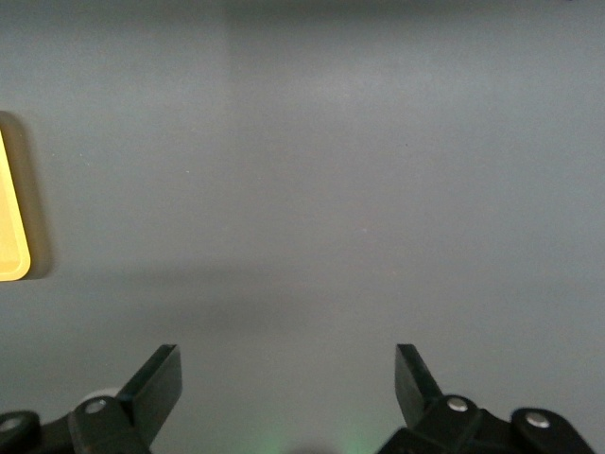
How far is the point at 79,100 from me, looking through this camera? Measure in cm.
Maybe 54.3 cm.

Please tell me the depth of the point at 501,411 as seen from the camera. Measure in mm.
Around 665 mm.

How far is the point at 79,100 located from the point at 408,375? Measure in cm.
I'd say 60.9 cm.

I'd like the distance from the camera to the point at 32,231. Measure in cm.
58.5 cm from the camera.

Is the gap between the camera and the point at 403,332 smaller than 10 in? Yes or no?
no

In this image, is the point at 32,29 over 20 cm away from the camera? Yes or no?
yes

